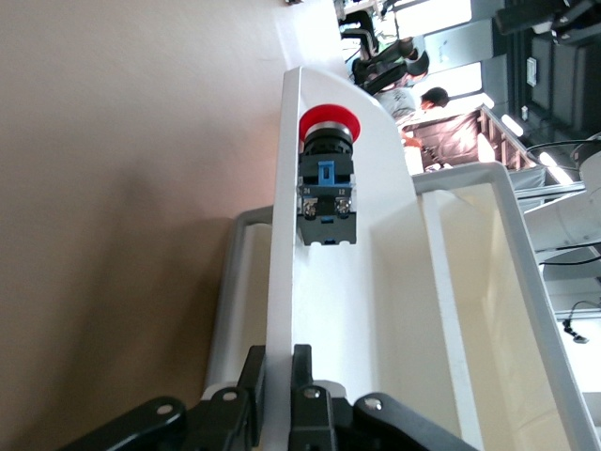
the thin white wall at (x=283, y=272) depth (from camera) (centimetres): 17.0
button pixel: (x=328, y=173)
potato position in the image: Not in view.
